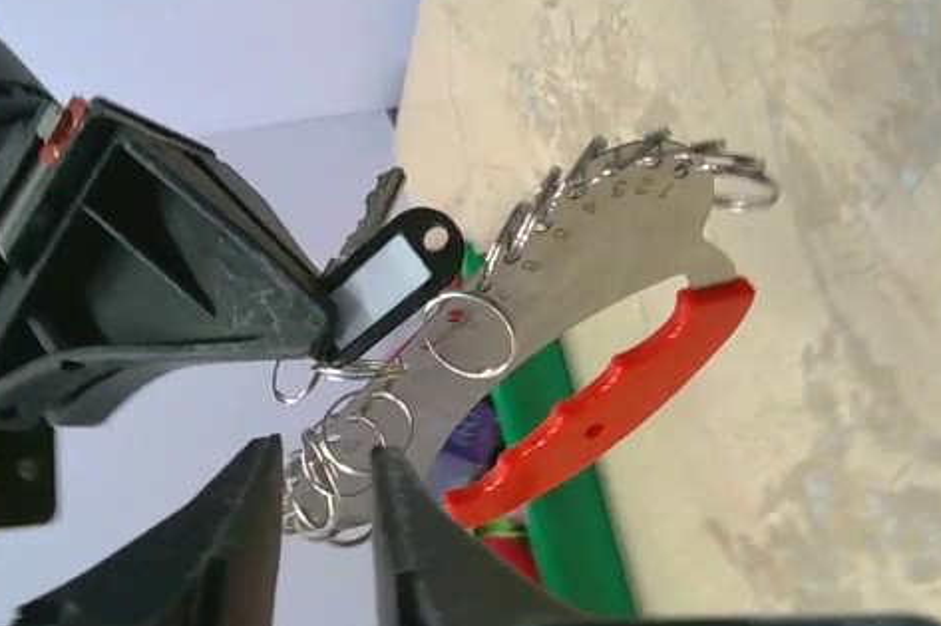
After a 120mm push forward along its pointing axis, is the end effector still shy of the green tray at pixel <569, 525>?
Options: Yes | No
Yes
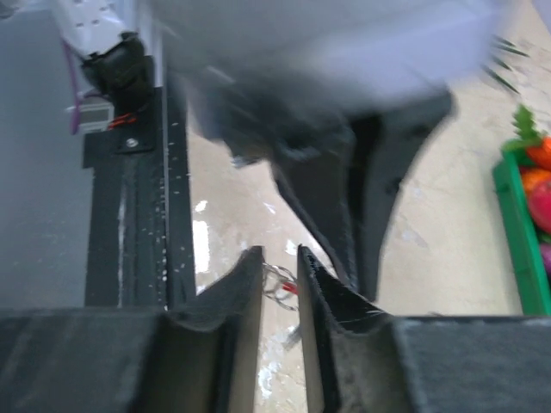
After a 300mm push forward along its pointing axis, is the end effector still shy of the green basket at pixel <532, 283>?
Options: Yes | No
No
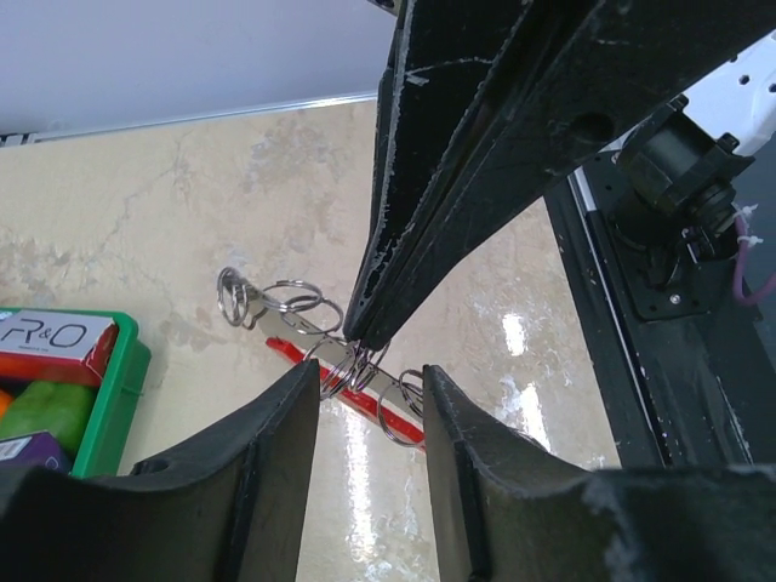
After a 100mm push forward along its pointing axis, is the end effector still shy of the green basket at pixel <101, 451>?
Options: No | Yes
No
